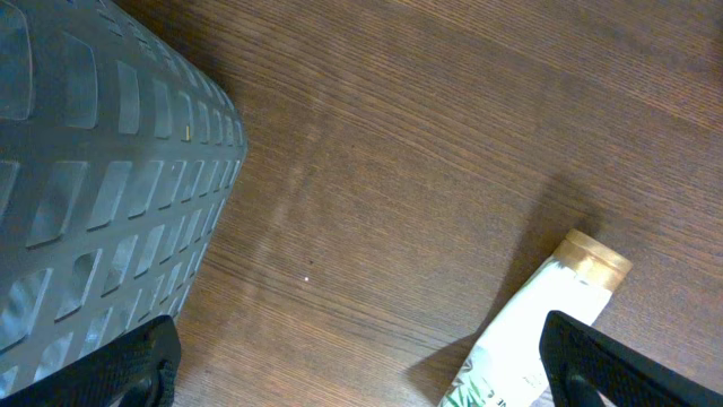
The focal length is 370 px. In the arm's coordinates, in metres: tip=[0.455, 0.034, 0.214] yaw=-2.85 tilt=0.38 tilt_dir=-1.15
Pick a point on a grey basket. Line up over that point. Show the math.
Grey basket: pixel (124, 145)
Spot straight below the gripper: (375, 223)
Error right in the image: about -0.084 m
Error up in the image: about 0.051 m
Image right, in the arm's axes = (cos(yaw), sin(yaw)) = (cos(-2.85), sin(-2.85)) = (-0.958, -0.287)
Image up, in the arm's axes = (-sin(yaw), cos(yaw)) = (0.287, -0.958)
Move = error right * image right + error up * image up = -0.084 * (-0.958, -0.287) + 0.051 * (0.287, -0.958) = (0.095, -0.025) m
New position = tip + move = (0.455, 0.034) + (0.095, -0.025) = (0.550, 0.009) m
Distance to move = sqrt(0.095^2 + (-0.025)^2) = 0.098 m
Already lined up (within 0.02 m)? 0.098 >= 0.02, so no
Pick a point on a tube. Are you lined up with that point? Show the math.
Tube: pixel (501, 380)
Spot straight below the gripper: (375, 223)
Error right in the image: about 0.101 m
Error up in the image: about -0.121 m
Image right, in the arm's axes = (cos(yaw), sin(yaw)) = (cos(-2.85), sin(-2.85)) = (-0.958, -0.287)
Image up, in the arm's axes = (-sin(yaw), cos(yaw)) = (0.287, -0.958)
Move = error right * image right + error up * image up = 0.101 * (-0.958, -0.287) + (-0.121) * (0.287, -0.958) = (-0.131, 0.087) m
New position = tip + move = (0.455, 0.034) + (-0.131, 0.087) = (0.324, 0.121) m
Distance to move = sqrt((-0.131)^2 + 0.087^2) = 0.157 m
Lined up (within 0.02 m)? 0.157 >= 0.02, so no
